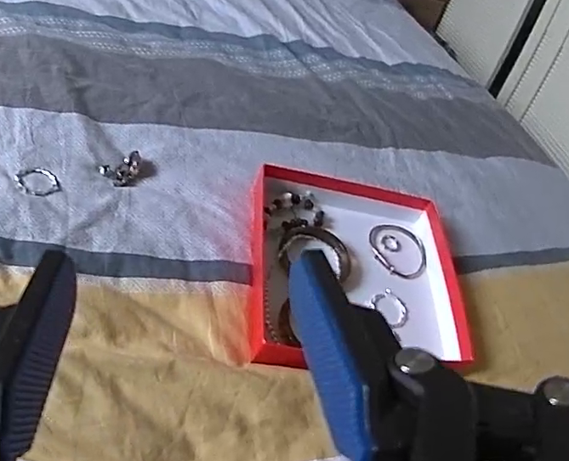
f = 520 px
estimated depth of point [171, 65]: 65.6 centimetres
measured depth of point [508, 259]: 61.1 centimetres
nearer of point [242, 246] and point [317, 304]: point [317, 304]
